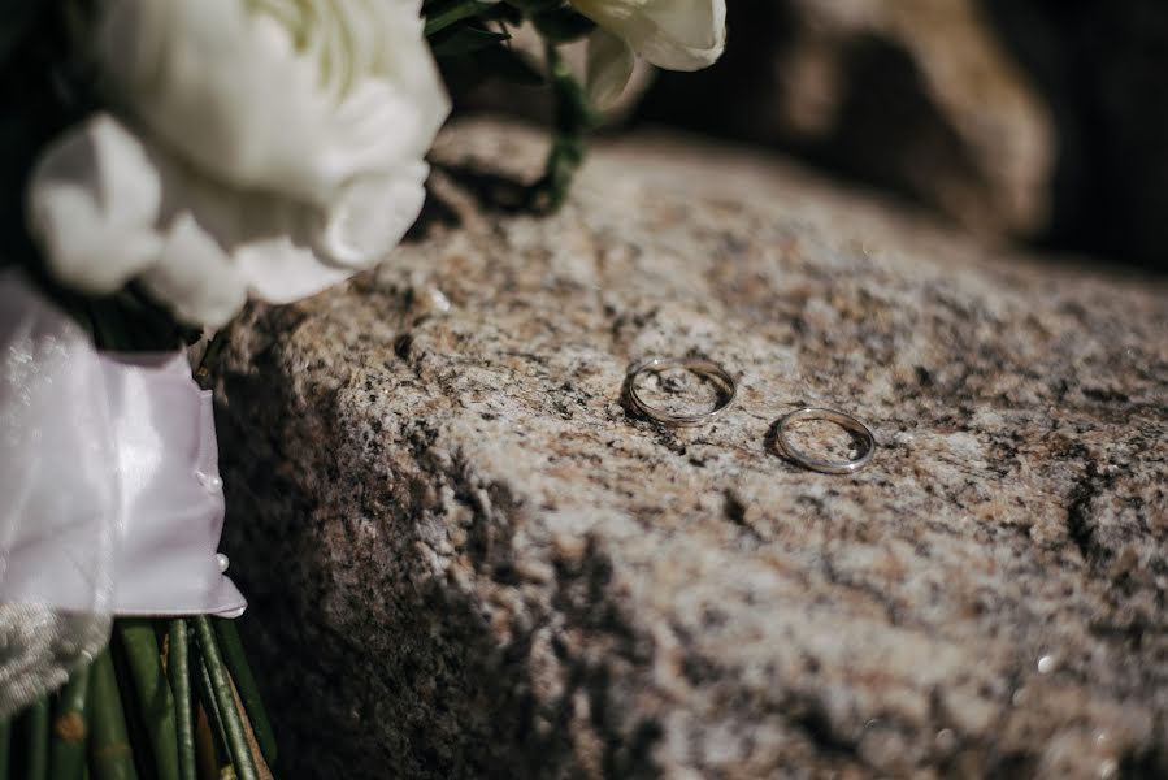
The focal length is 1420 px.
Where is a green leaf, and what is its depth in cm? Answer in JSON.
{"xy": [464, 40], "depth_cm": 26.9}
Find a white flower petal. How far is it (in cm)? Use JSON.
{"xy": [95, 207], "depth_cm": 21.4}
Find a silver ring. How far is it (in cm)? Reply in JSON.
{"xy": [693, 368], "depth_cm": 29.8}
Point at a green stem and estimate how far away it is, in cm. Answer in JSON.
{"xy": [563, 134], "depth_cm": 33.0}
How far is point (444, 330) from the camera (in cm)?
29.7
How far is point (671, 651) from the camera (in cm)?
23.7
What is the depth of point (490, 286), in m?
0.315
